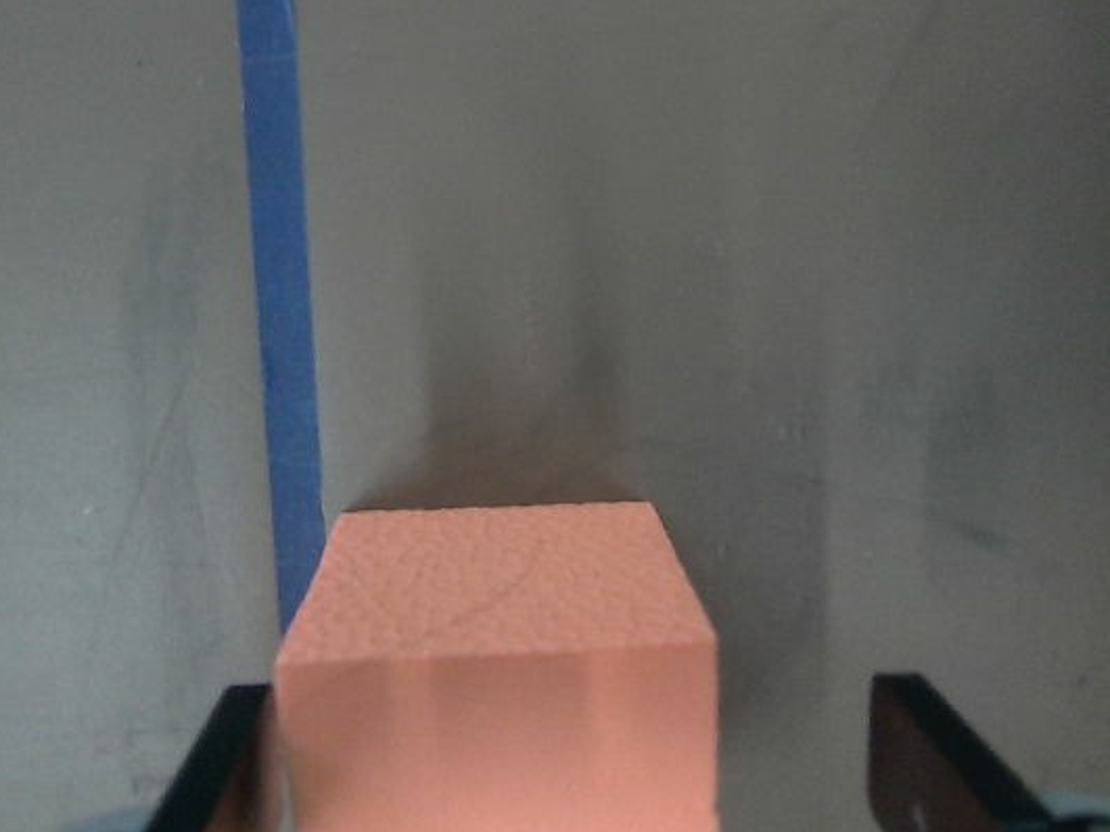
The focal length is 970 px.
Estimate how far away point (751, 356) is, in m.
0.178
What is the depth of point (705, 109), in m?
0.170
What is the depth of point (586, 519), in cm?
17.4
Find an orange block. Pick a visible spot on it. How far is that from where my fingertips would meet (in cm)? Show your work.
Where the fingertips would meet: at (568, 701), depth ≈ 16.0 cm
Orange block: at (498, 672), depth ≈ 12.5 cm
Forward = object depth - fingertip depth = 12.5 - 16.0 = -3.5 cm
Right of the fingertips ≈ -1.2 cm
Down from the fingertips ≈ -1.6 cm
Distance = √(forward² + right² + down²) = √((-3.5)² + (-1.2)² + (-1.6)²) = 4.0 cm
